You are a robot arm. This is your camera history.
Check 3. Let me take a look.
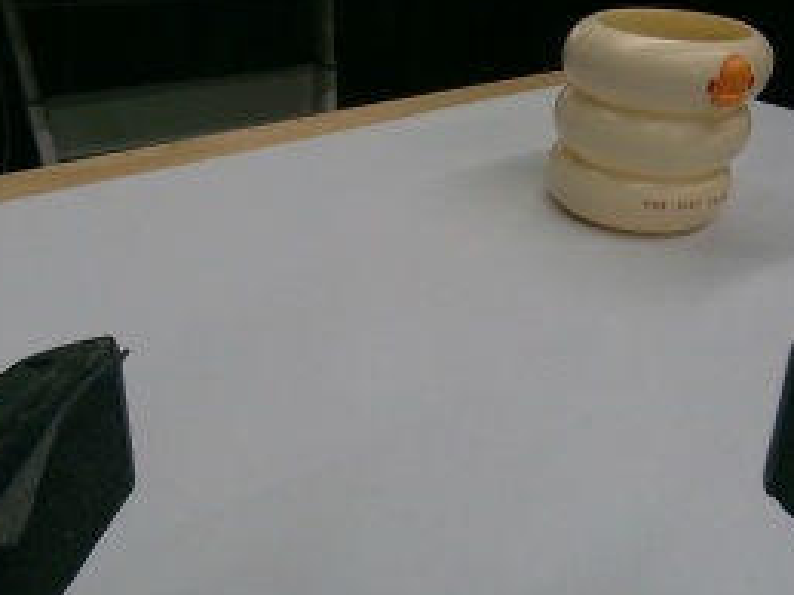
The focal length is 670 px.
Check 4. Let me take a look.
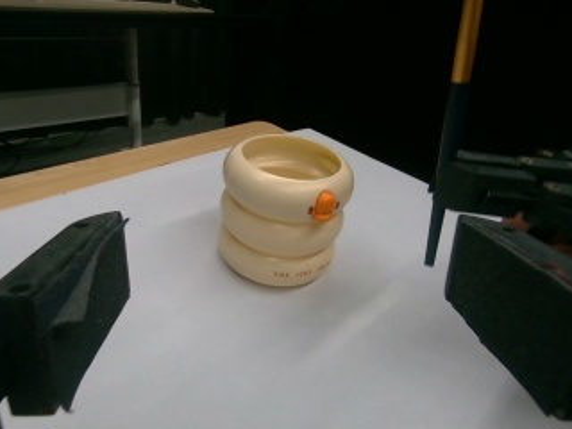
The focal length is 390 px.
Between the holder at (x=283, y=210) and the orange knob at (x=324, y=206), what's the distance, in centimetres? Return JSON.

{"answer_cm": 2.8}

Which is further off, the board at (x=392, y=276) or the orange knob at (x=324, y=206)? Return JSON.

{"answer": "board"}

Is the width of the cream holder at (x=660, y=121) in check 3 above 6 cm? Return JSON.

{"answer": true}

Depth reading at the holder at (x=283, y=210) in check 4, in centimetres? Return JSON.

{"answer_cm": 26.6}

